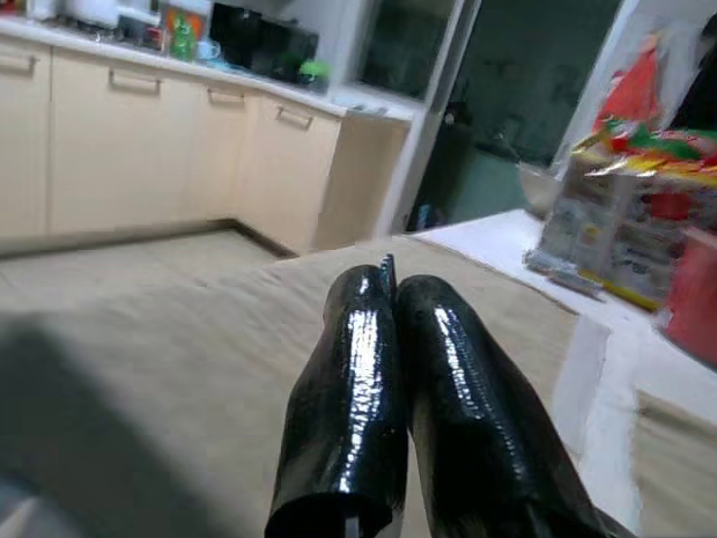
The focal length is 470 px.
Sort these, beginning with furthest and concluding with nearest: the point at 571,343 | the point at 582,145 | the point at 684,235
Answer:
1. the point at 582,145
2. the point at 684,235
3. the point at 571,343

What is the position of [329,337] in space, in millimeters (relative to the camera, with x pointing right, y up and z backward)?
(-5, -10, -72)

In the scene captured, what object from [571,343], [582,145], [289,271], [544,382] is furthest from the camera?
[582,145]

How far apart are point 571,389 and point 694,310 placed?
17.9 centimetres

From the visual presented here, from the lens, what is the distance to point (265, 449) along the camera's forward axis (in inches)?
6.23

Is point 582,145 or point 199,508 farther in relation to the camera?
point 582,145

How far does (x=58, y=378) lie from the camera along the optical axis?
0.566ft

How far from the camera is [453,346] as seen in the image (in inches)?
2.71

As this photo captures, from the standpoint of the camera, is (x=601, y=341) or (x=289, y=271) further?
(x=601, y=341)

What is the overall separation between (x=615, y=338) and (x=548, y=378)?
0.425 feet

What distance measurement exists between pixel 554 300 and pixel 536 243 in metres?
0.20

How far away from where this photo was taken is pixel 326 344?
0.07 metres

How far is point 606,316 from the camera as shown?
1.297 ft

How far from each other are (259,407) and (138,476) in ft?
0.15

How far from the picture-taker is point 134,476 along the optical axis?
14.6 cm

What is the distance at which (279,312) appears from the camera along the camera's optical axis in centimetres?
24.1

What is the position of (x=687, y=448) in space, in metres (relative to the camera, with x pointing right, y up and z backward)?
(0.164, -0.089, -0.234)

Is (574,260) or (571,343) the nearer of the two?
(571,343)

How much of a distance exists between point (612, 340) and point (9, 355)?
0.36 metres

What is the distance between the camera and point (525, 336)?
1.000 ft

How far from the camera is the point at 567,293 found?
0.43 m

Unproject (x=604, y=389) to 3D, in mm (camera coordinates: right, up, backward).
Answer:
(141, -69, -269)

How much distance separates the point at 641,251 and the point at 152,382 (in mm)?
442
